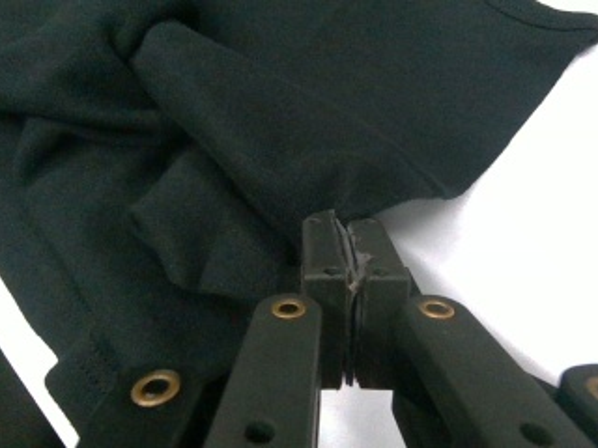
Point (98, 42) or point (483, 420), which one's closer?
Point (483, 420) is in front.
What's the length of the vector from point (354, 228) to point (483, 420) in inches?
It's about 2.2 inches.
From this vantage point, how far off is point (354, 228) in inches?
Its depth is about 3.9 inches.
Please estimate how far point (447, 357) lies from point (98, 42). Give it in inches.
That's roughly 7.2 inches.
